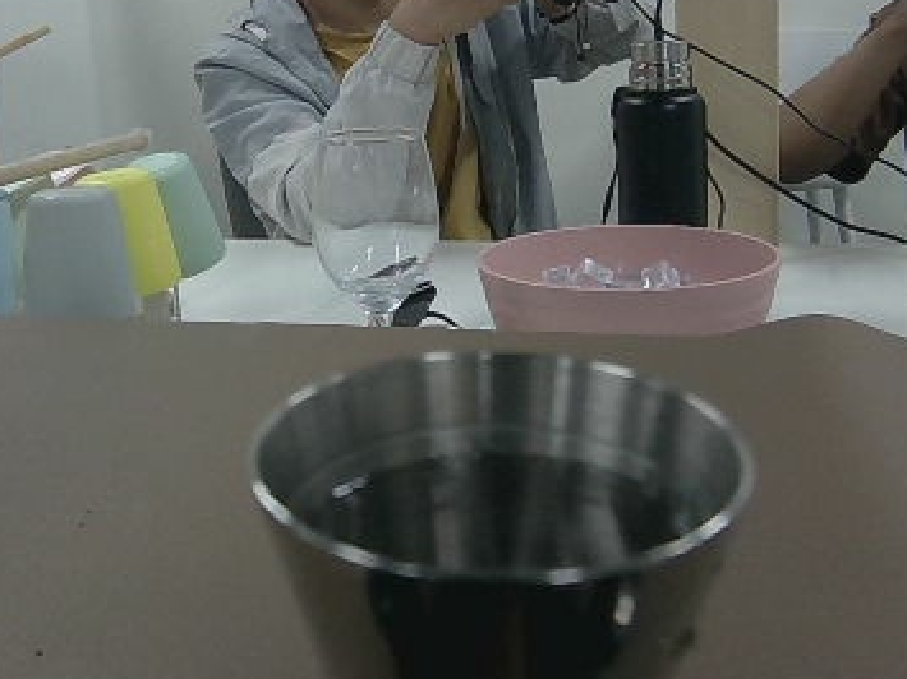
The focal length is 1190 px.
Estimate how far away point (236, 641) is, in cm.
32.4
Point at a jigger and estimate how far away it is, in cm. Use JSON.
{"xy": [448, 583], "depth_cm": 16.3}
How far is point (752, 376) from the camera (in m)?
0.51
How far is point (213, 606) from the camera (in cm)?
34.4
